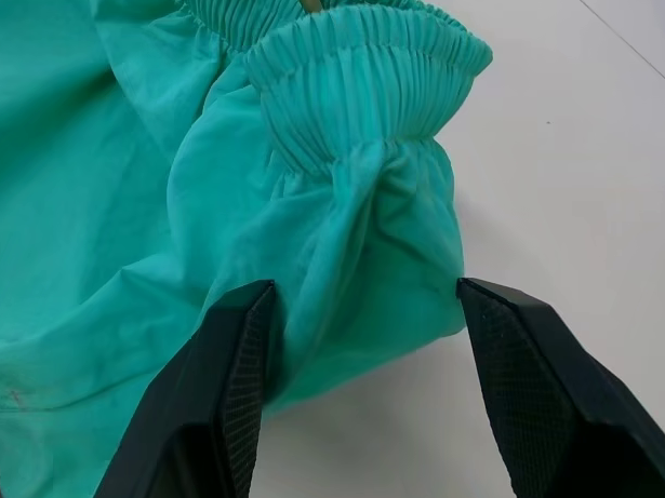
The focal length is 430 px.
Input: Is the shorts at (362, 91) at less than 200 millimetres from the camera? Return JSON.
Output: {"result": true}
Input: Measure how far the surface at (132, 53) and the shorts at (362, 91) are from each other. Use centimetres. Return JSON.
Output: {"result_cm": 9.4}
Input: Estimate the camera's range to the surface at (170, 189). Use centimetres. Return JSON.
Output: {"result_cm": 12.2}
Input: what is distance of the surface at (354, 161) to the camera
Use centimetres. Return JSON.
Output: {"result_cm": 8.8}
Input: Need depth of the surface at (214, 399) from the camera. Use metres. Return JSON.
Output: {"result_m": 0.061}
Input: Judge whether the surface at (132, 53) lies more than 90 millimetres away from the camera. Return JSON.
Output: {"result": true}
